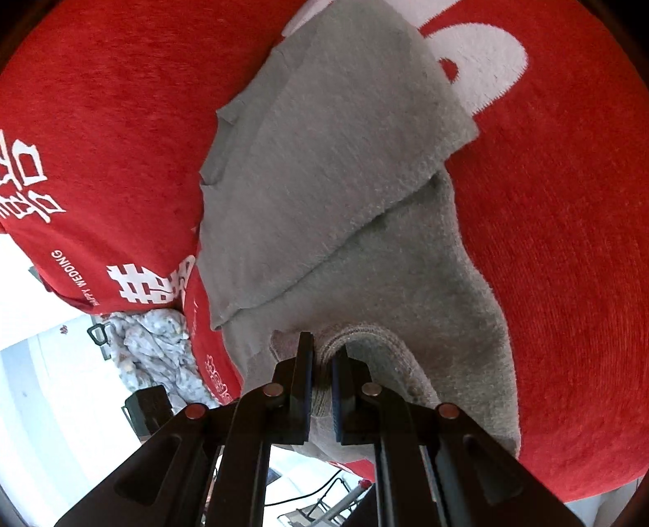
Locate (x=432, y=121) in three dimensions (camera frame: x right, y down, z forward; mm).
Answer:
(47, -62, 91)

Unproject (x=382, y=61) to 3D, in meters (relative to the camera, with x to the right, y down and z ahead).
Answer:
(0.032, -0.112, 0.104)

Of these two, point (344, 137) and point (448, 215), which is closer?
point (448, 215)

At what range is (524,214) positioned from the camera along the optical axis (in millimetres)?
89

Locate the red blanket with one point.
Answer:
(119, 118)

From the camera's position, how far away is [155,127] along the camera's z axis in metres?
0.223

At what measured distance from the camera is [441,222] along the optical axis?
9.9 centimetres

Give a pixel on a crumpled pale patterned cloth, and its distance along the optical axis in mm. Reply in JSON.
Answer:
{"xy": [157, 349], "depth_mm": 835}

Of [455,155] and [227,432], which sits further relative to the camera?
[455,155]

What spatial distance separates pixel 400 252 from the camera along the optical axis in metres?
0.121

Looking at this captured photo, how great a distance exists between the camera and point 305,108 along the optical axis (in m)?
0.155

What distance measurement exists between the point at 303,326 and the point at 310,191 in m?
0.107

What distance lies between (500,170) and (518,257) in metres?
0.042

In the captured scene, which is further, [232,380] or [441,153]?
[232,380]

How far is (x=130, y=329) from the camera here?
0.830 m

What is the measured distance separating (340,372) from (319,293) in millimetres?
92

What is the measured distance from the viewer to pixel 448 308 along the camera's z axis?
10.6 centimetres

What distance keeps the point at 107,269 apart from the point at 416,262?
729 mm

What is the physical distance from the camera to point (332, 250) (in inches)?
6.14
